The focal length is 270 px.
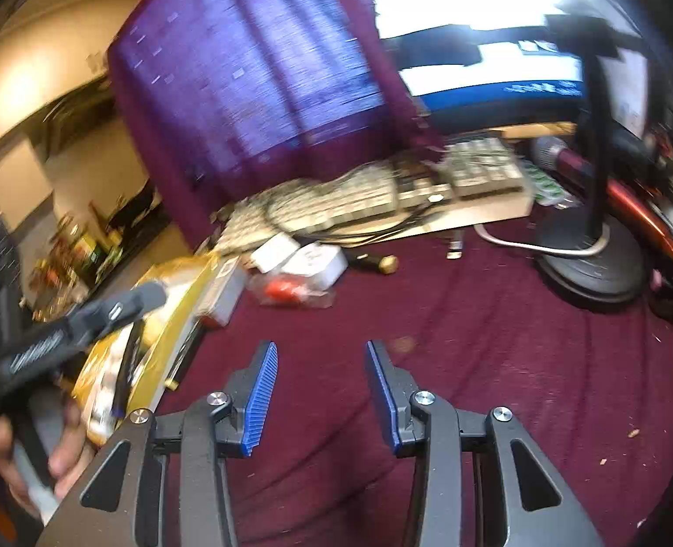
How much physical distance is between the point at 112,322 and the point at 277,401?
0.121m

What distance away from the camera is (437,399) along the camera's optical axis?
0.253ft

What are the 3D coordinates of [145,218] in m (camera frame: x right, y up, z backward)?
(-0.958, 0.286, -1.094)

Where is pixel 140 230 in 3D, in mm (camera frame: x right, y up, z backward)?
(-885, 201, -978)

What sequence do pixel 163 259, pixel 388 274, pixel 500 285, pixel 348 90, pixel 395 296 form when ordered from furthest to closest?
pixel 163 259
pixel 348 90
pixel 388 274
pixel 395 296
pixel 500 285

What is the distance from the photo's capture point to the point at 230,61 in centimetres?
25.0

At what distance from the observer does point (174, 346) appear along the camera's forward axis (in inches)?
9.48

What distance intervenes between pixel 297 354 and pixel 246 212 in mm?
286

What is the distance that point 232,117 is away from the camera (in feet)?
1.014

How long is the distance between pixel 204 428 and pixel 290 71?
1.099 ft

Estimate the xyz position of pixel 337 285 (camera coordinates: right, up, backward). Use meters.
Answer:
(0.001, -0.011, -0.243)

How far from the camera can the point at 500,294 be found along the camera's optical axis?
16.1 centimetres

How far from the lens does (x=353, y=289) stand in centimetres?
23.0

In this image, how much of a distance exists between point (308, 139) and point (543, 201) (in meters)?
0.277

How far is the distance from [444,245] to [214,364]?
0.774 feet

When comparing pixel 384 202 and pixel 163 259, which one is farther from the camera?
pixel 163 259

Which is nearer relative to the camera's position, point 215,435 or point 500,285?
point 215,435

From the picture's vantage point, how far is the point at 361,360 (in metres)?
0.173

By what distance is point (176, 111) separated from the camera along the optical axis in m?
0.311

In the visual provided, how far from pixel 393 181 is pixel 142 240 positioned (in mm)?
1021

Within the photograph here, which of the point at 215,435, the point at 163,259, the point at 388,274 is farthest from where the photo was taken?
the point at 163,259

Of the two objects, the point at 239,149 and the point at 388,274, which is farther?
the point at 239,149

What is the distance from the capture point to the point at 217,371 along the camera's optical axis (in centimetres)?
21.7
